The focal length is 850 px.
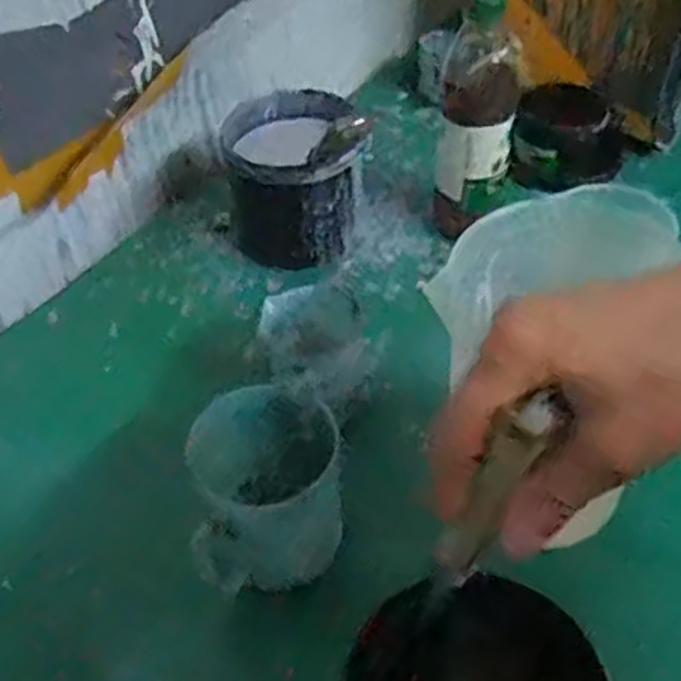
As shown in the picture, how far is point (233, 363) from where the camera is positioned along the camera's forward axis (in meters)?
0.712

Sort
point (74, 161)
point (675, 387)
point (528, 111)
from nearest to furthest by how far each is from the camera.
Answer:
point (675, 387) → point (74, 161) → point (528, 111)

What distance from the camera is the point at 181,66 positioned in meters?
0.816

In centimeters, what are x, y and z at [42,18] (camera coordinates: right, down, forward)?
(-24.0, -25.9, 67.8)

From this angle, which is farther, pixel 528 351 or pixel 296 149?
pixel 296 149

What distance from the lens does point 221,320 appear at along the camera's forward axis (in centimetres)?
74.0

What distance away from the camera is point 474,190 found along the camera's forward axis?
75.5cm

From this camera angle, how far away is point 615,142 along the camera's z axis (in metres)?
0.886

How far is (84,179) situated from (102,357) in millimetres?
180

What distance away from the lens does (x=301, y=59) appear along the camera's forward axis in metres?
0.940

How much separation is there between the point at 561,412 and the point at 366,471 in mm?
325

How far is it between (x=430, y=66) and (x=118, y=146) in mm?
389

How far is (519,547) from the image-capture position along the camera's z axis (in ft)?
1.076

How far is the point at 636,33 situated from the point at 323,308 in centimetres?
47.9

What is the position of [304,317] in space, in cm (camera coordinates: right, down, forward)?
(-2.8, -1.7, 65.0)

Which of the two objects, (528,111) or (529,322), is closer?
(529,322)

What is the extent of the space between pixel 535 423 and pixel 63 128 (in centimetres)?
57.4

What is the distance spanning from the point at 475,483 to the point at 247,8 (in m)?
0.657

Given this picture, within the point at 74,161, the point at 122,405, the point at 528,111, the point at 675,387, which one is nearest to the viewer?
the point at 675,387

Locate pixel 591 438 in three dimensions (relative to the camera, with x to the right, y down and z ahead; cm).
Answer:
(9.1, 3.5, 31.1)

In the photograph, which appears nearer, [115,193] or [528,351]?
[528,351]

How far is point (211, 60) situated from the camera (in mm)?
839

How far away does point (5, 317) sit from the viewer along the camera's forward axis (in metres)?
0.778
